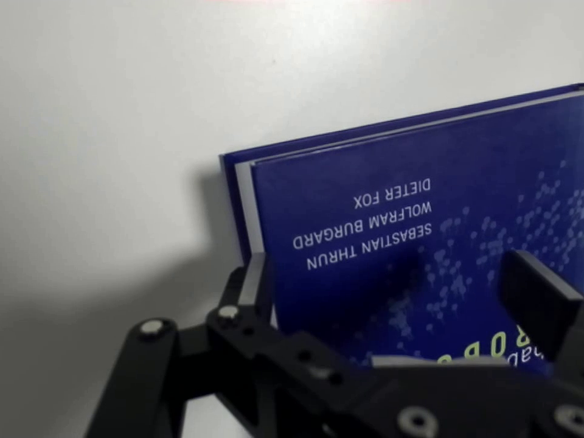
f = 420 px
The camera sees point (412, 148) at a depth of 0.163 metres.
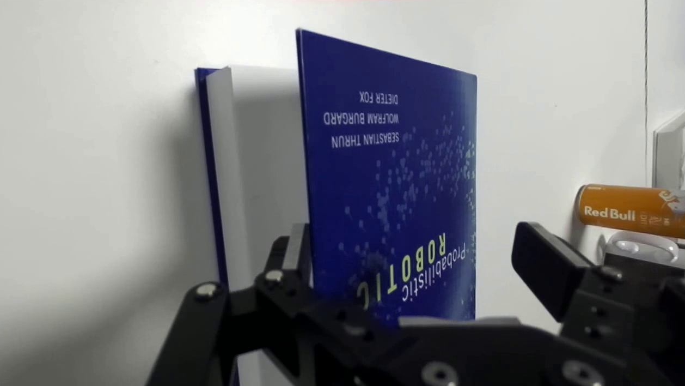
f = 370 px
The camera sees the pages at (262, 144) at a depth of 0.214 metres.
